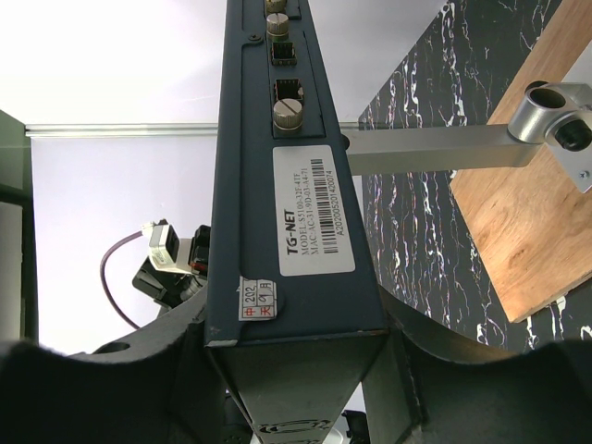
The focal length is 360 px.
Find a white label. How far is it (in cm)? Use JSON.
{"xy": [313, 235], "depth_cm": 10.1}
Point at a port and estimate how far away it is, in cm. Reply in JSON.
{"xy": [282, 50], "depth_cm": 15.7}
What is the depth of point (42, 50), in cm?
67.9
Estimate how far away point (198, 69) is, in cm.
76.0
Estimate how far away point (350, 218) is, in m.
0.10
